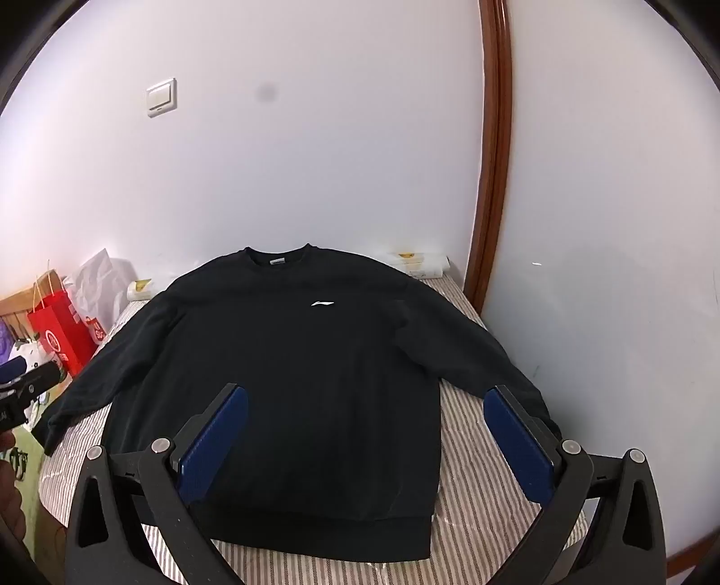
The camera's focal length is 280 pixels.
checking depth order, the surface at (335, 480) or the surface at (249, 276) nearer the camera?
The surface at (335, 480)
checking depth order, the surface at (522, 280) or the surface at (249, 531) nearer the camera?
The surface at (249, 531)
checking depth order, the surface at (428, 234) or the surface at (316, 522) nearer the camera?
The surface at (316, 522)
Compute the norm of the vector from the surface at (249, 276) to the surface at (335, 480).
19.0 inches
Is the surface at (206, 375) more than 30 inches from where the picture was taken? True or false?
False
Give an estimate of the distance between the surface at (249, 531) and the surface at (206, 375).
10.6 inches
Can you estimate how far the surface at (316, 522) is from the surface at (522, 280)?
23.3 inches
